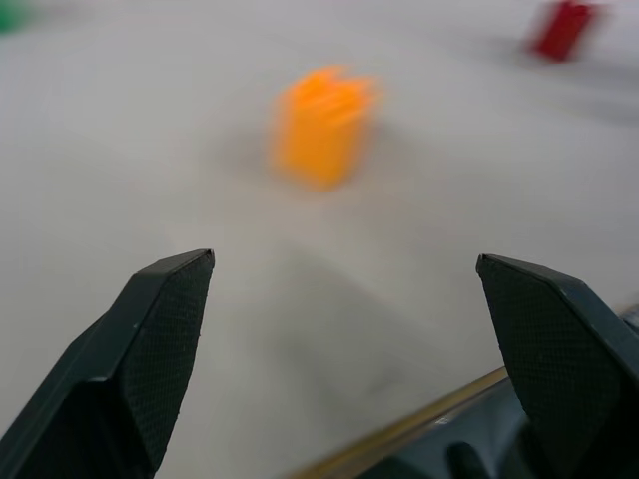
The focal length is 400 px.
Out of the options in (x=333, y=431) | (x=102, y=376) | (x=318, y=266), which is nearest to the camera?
(x=102, y=376)

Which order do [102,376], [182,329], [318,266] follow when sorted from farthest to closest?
[318,266]
[182,329]
[102,376]

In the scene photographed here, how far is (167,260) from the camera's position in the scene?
0.091m

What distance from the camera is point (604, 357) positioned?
0.060 meters

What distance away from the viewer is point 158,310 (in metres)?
0.068

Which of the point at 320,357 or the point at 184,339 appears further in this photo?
the point at 320,357

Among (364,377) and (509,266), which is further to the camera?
(364,377)

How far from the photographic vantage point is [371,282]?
5.55 inches

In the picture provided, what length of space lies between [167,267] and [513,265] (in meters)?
0.075

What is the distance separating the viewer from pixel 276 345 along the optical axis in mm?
115

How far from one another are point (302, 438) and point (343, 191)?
0.104 m

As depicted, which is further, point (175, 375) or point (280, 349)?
point (280, 349)

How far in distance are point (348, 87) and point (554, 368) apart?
0.141 metres

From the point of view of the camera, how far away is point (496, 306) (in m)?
0.094

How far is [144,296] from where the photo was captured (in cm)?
6.9

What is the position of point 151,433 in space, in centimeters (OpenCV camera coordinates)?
(-2.8, 3.2, 6.5)

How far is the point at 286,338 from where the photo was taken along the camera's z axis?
11.8 cm

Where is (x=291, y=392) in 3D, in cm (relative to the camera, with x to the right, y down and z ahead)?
(-0.8, 4.3, 11.1)

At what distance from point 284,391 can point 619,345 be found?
7.9 centimetres

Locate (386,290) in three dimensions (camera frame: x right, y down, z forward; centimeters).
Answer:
(2.4, 1.8, 13.9)

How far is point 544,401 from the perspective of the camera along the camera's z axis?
7.3cm

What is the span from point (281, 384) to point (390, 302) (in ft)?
0.157

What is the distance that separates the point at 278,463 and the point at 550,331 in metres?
0.071
